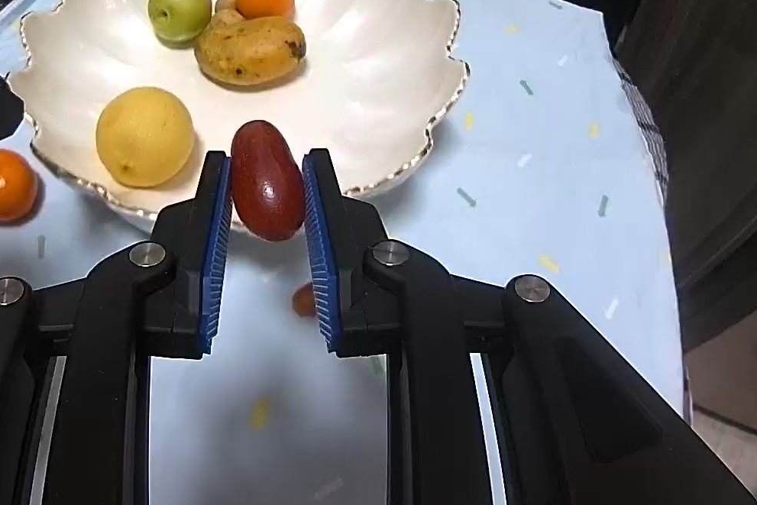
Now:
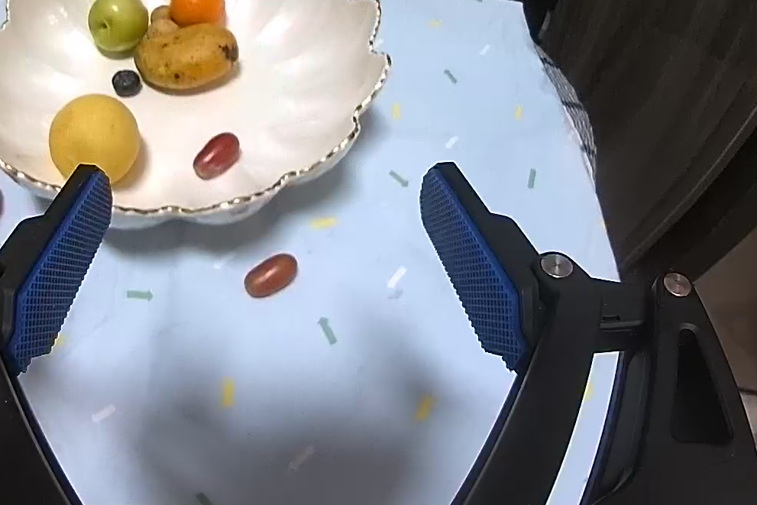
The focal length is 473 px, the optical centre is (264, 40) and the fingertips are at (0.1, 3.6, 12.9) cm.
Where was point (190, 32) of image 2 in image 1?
[256, 25]
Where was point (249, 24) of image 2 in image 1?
[318, 19]
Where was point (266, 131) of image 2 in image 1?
[331, 137]
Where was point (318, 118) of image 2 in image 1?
[388, 126]
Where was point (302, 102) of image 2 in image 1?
[371, 107]
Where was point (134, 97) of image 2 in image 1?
[191, 91]
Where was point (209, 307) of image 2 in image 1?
[252, 324]
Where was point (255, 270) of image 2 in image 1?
[305, 287]
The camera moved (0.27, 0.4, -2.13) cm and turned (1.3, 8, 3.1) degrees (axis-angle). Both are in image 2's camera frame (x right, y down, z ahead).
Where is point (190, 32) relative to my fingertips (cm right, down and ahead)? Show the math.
In image 1: (256, 25)
Lens distortion: small
Corrected for the turn = (256, 25) rotated by (-1.3, -8, -3.1) degrees = (189, 38)
Shift in y = 38 - 32 = 6 px, too small to triangulate
Estimated depth ≈ 33.5 cm
Right of the camera = (x - centre x) * depth / focal length = (190 - 264) * 33.5 / 473 = -5.2 cm
Down from the camera = (y - centre y) * depth / focal length = (32 - 40) * 33.5 / 473 = -0.6 cm
Offset = (right, down, depth) - fingertips = (-5.2, -0.6, 33.5) - (0.1, 3.6, 12.9) = (-5.3, -4.2, 20.6) cm
Between the fingers? no
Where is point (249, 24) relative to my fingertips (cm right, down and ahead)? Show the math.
In image 1: (318, 19)
Lens distortion: small
Corrected for the turn = (318, 19) rotated by (-1.3, -8, -3.1) degrees = (251, 29)
Shift in y = 29 - 24 = 5 px, too small to triangulate
Estimated depth ≈ 39.1 cm
Right of the camera = (x - centre x) * depth / focal length = (249 - 264) * 39.1 / 473 = -1.2 cm
Down from the camera = (y - centre y) * depth / focal length = (24 - 40) * 39.1 / 473 = -1.3 cm
Offset = (right, down, depth) - fingertips = (-1.2, -1.3, 39.1) - (0.1, 3.6, 12.9) = (-1.3, -4.9, 26.2) cm
Between the fingers? no
